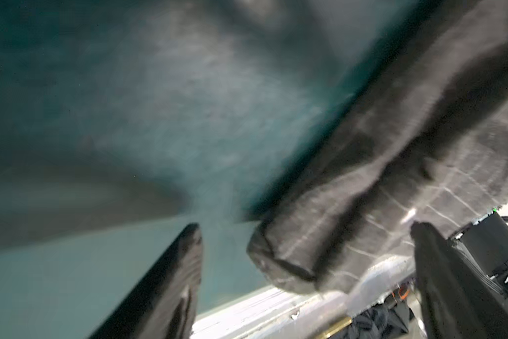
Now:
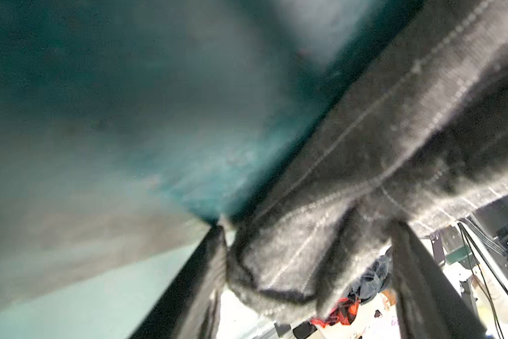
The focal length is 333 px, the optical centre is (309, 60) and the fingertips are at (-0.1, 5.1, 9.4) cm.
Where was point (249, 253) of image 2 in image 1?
[272, 226]
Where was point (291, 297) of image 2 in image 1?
[299, 272]
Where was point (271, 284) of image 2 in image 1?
[286, 256]
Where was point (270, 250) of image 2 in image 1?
[289, 223]
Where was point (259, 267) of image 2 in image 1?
[279, 238]
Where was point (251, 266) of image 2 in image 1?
[271, 238]
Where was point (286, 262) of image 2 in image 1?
[300, 237]
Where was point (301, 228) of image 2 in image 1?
[315, 207]
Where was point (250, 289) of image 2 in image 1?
[269, 257]
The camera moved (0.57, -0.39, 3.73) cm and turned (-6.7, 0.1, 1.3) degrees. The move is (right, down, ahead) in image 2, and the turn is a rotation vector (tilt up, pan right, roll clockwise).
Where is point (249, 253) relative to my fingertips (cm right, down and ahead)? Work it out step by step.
In image 1: (272, 226)
Lens distortion: small
Without the rotation = (272, 226) rotated by (6.7, -0.1, -1.3) degrees = (276, 181)
Parallax in y = 181 - 253 = -72 px
Pixels from centre = 181 - 60 = 121 px
Depth = (focal length · move down - pixels from centre · move ahead) / parallax = (333 · (-0.39) - 121 · 3.73) / (-72) = (-129.87 - 451.33) / (-72) = -581.2 / (-72) = 8.1 cm
Right of the camera ≈ -1.5 cm
Down from the camera ≈ 4.4 cm
Offset = (right, down, depth) - fingertips = (-1.5, 4.4, 8.1) - (-0.1, 5.1, 9.4) = (-1.4, -0.7, -1.3) cm
Would closing now pinch that exact spot? maybe
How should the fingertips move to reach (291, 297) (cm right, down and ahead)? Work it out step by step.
In image 1: (299, 272)
Lens distortion: small
Without the rotation = (299, 272) rotated by (6.7, -0.1, -1.3) degrees = (303, 221)
Parallax in y = 221 - 297 = -76 px
Pixels from centre = 221 - 60 = 161 px
Depth = (focal length · move down - pixels from centre · move ahead) / parallax = (333 · (-0.39) - 161 · 3.73) / (-76) = (-129.87 - 600.53) / (-76) = -730.4 / (-76) = 9.6 cm
Right of the camera ≈ -0.5 cm
Down from the camera ≈ 6.4 cm
Offset = (right, down, depth) - fingertips = (-0.5, 6.4, 9.6) - (-0.1, 5.1, 9.4) = (-0.4, 1.3, 0.2) cm
Would closing now pinch that exact spot? maybe
